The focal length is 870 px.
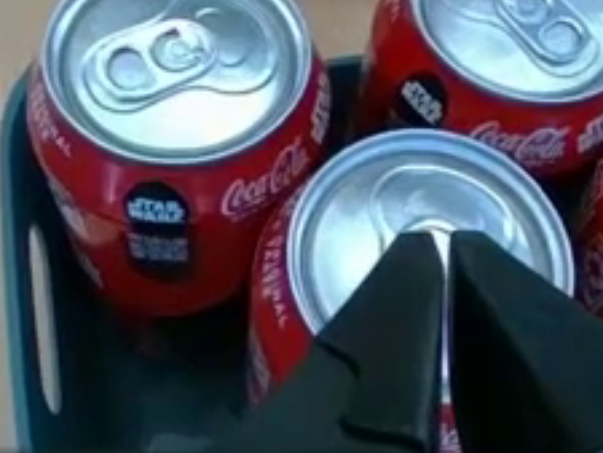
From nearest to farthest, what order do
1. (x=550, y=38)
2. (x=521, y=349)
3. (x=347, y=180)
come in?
(x=521, y=349), (x=347, y=180), (x=550, y=38)

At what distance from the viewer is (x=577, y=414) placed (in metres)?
0.064

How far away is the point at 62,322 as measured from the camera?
23.3 cm

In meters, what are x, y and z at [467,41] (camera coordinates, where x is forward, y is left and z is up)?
(0.187, -0.037, 0.041)

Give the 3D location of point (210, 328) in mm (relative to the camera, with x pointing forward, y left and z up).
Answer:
(239, 24, -27)

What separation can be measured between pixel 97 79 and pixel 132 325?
86mm

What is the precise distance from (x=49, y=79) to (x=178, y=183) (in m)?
0.034

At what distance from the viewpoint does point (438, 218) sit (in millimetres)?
167

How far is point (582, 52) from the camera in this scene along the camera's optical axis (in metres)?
0.188

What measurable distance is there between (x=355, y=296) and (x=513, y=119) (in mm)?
111

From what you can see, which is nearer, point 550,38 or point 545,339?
point 545,339

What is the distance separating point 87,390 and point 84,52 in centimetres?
10.4

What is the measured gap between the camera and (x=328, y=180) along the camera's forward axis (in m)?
0.169

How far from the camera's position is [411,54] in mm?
190

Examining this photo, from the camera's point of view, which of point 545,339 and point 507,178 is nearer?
point 545,339

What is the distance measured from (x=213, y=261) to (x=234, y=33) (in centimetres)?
5.1

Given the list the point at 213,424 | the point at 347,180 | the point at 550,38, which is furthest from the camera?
the point at 213,424

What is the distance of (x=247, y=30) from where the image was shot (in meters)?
0.183

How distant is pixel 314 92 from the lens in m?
0.183

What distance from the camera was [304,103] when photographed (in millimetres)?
179

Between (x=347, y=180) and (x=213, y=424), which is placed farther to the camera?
(x=213, y=424)

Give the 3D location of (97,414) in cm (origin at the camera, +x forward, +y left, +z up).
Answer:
(25.2, 5.6, -5.1)

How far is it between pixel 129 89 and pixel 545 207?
8.6 centimetres
